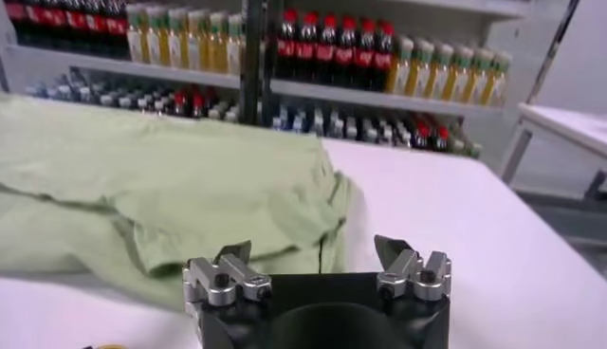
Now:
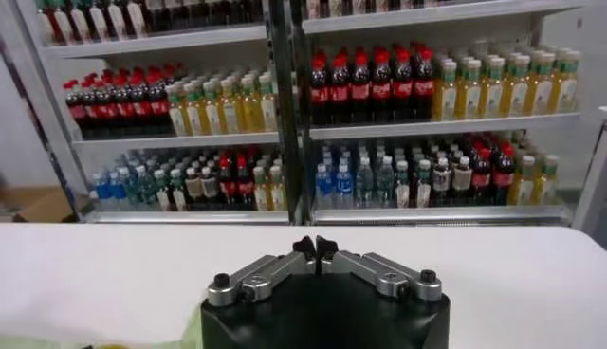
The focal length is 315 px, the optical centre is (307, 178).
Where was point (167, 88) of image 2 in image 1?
[127, 8]
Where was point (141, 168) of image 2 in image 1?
[86, 90]
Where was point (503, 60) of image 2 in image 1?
[452, 50]
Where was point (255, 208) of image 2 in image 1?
hidden
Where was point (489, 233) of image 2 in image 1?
[412, 156]
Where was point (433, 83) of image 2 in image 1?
[391, 59]
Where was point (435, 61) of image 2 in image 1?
[396, 38]
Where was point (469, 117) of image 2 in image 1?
[417, 95]
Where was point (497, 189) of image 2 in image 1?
hidden
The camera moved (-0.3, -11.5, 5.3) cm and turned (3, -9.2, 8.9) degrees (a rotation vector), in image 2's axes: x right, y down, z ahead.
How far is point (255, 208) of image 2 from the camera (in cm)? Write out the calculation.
In image 1: hidden, so can't triangulate
Estimated depth ≈ 132.0 cm
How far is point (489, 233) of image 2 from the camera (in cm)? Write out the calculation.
In image 1: (412, 156)
Lens distortion: small
Without the rotation = (412, 156) rotated by (-3, 9.2, -8.9) degrees = (467, 150)
Disparity in y = 150 − 233 = -83 px
Pixels from centre = 150 − 178 = -28 px
Depth = (focal length × move down − pixels from centre × move ahead) / disparity = (315 × (-11.5) − (-28) × 5.3) / (-83) = (-3622.5 − (-148.4)) / (-83) = -3474.1 / (-83) = 41.9 cm
